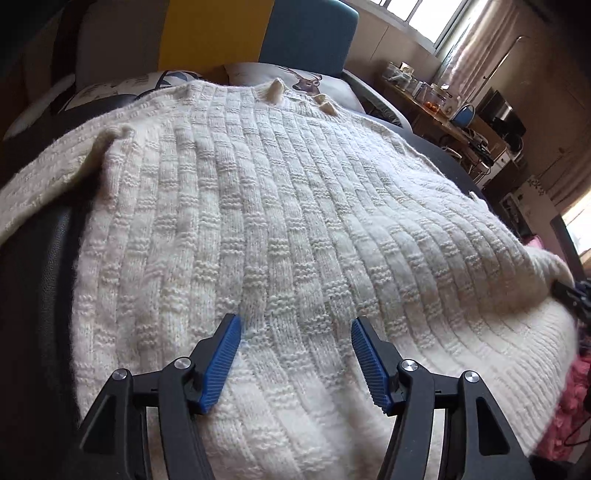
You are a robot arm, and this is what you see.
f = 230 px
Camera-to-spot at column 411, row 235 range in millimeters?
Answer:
165
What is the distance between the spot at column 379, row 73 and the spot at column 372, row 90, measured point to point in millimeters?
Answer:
555
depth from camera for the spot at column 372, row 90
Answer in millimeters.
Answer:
668
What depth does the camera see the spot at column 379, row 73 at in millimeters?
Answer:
942
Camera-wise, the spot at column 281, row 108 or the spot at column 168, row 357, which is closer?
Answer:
spot at column 168, row 357
